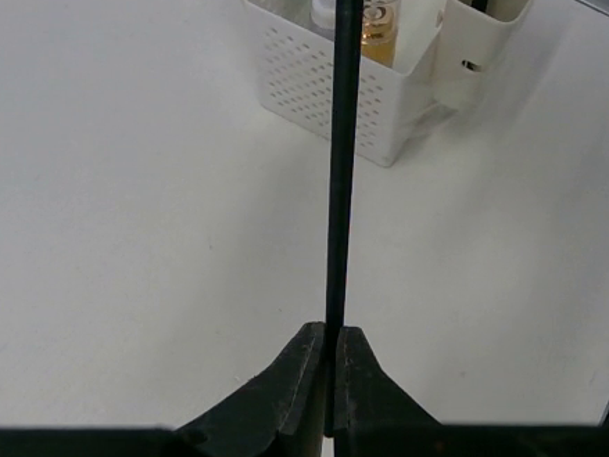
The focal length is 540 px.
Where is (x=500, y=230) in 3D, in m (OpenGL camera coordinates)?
(0.145, -0.001, -0.392)

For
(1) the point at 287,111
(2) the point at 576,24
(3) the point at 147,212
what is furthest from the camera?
(2) the point at 576,24

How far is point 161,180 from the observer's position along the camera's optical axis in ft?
1.360

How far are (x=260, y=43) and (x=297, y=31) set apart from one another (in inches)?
1.63

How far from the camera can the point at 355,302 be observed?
0.368 meters

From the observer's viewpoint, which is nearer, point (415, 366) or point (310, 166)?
point (415, 366)

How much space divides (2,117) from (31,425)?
0.789ft

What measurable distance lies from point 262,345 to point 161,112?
206mm

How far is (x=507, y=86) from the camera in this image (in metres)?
0.454

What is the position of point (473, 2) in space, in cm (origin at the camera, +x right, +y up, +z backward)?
(10.8, 14.4, -34.9)

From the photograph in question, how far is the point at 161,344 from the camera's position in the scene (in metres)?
0.358

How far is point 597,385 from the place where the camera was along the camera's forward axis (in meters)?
0.337

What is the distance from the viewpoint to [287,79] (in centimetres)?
39.7

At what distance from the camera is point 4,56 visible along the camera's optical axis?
1.545 ft

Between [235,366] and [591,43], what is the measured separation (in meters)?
0.415

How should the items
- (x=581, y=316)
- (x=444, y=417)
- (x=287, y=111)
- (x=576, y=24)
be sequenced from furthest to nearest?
(x=576, y=24), (x=287, y=111), (x=581, y=316), (x=444, y=417)

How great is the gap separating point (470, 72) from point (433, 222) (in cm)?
10.7

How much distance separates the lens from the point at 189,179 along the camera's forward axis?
0.415m

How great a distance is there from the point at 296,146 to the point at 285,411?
353 millimetres

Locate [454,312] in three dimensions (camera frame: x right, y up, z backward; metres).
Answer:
(0.103, -0.058, -0.363)

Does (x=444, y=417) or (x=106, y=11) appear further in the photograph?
(x=106, y=11)

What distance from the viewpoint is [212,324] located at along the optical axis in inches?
14.29

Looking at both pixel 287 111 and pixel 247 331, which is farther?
pixel 287 111
